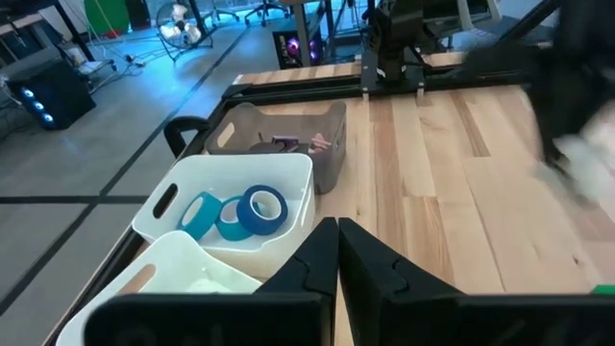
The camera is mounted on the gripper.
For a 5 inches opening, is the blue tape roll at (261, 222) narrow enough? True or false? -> true
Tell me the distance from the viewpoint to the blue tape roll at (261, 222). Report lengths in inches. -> 15 inches
